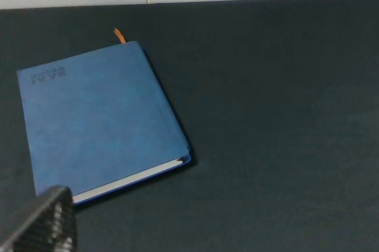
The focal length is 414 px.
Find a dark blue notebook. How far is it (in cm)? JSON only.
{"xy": [96, 121], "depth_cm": 46.1}
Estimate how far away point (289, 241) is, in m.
0.386
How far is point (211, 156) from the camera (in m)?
0.450
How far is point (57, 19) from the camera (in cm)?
61.6
